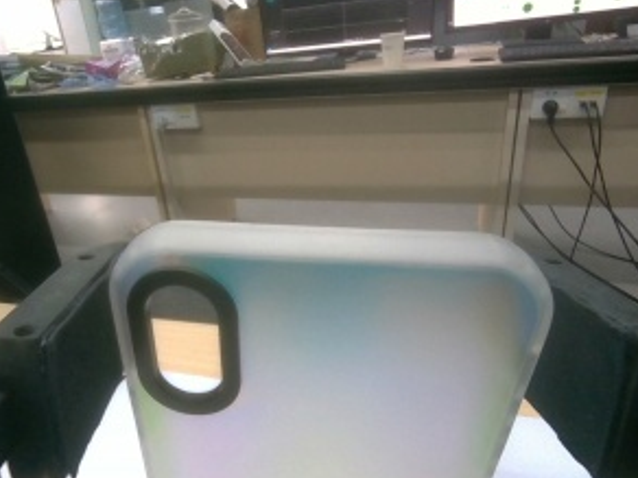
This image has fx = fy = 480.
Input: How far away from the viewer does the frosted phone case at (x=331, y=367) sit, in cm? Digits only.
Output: 7.9
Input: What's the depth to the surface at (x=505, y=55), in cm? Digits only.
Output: 139.7
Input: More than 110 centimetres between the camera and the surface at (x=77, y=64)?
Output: Yes
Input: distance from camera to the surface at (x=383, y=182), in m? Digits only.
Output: 1.600
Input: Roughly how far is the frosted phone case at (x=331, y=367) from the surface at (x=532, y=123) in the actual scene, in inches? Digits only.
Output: 58.4
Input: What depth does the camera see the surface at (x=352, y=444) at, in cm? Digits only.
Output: 8.6
